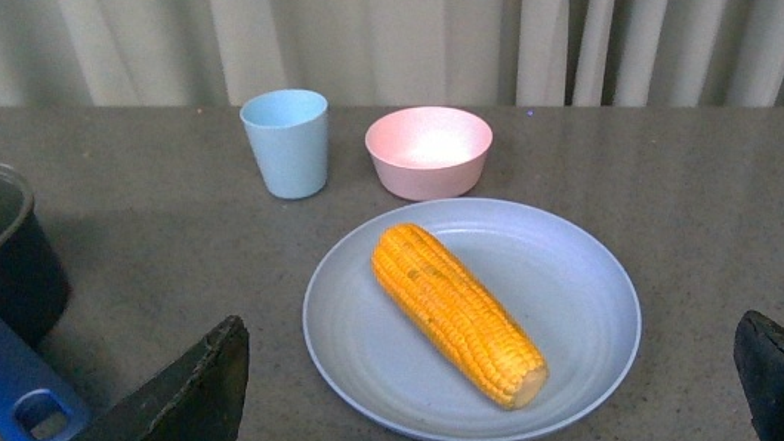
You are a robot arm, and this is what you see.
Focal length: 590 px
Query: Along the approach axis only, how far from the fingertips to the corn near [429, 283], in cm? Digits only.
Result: 22.9
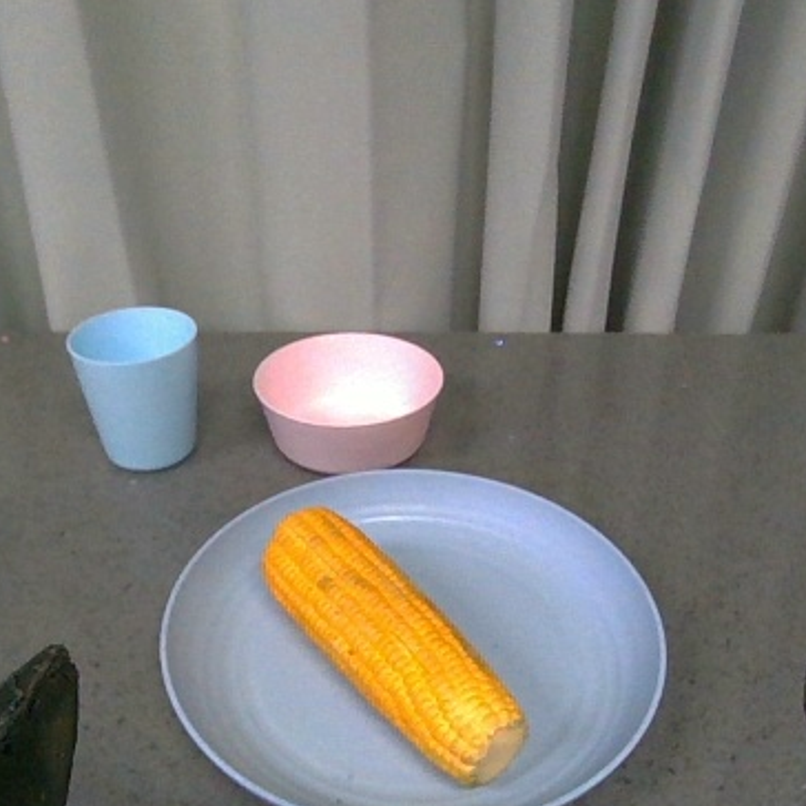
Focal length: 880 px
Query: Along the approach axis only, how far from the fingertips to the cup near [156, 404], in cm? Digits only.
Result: 39.1
